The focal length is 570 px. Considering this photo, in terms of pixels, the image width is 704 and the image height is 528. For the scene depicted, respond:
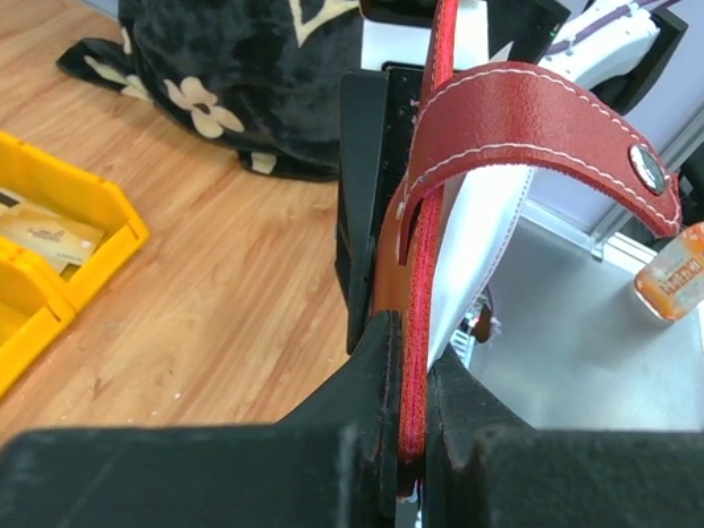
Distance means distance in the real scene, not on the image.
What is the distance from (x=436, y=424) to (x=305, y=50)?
0.642m

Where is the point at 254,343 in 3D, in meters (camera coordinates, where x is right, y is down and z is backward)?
(-0.104, 0.087, -0.641)

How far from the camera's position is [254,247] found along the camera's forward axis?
2.367 ft

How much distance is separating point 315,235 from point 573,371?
1.295 ft

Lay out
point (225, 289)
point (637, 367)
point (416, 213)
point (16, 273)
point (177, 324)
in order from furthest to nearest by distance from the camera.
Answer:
1. point (637, 367)
2. point (225, 289)
3. point (177, 324)
4. point (16, 273)
5. point (416, 213)

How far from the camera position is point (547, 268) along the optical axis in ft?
2.831

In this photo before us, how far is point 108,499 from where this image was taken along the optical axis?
0.111 ft

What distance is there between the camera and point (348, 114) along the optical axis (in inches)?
9.78

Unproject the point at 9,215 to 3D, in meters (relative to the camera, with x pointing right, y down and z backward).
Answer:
(-0.358, -0.051, -0.641)

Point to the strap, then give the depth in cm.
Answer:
[535,130], 8.7 cm

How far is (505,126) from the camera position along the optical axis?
0.089 metres

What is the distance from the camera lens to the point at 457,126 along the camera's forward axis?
95 millimetres

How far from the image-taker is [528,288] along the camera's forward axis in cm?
82.5

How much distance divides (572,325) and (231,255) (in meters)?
0.485

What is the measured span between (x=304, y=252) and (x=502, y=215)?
624 millimetres

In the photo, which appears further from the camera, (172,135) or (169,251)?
(172,135)

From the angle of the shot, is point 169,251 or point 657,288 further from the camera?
point 657,288

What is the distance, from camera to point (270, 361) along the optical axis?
0.635 metres
